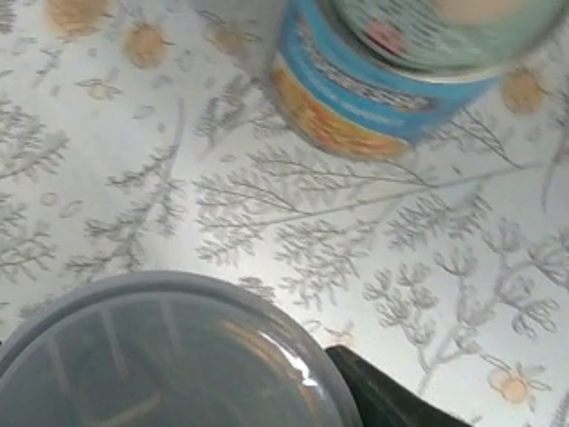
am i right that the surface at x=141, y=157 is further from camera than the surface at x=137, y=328 Yes
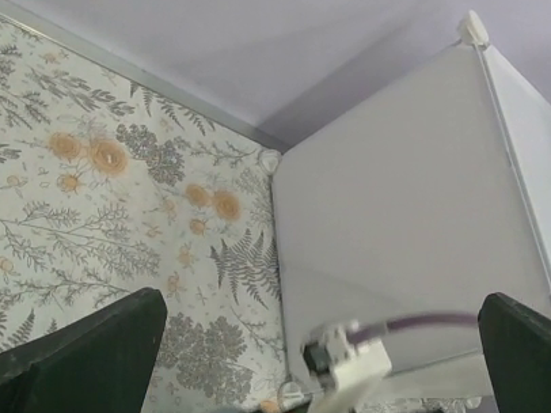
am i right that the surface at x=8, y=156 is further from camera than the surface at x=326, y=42 No
